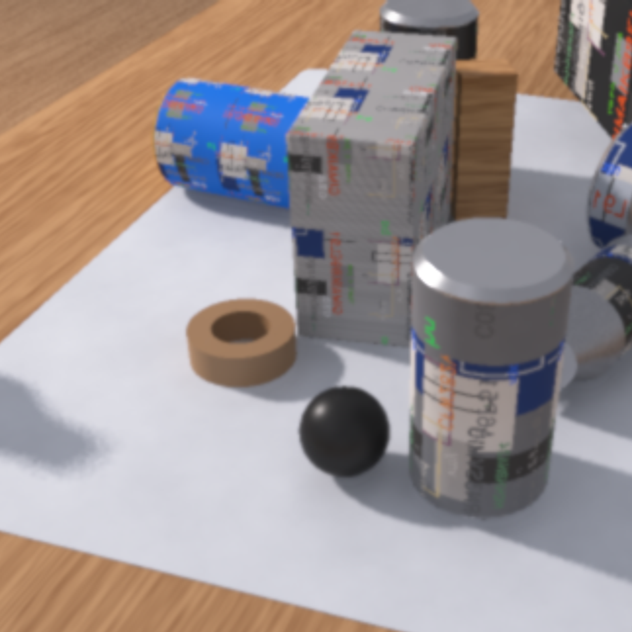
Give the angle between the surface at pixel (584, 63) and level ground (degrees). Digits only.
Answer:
90
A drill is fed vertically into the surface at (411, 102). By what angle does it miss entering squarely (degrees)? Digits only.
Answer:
0
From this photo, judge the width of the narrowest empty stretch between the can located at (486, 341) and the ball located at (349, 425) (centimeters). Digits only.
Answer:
0.9
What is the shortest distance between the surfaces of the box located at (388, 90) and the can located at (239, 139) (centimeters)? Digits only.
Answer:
1.9
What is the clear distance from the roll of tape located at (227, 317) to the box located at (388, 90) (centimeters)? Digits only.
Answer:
0.5
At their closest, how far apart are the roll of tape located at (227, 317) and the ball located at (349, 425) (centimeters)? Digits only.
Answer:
5.9
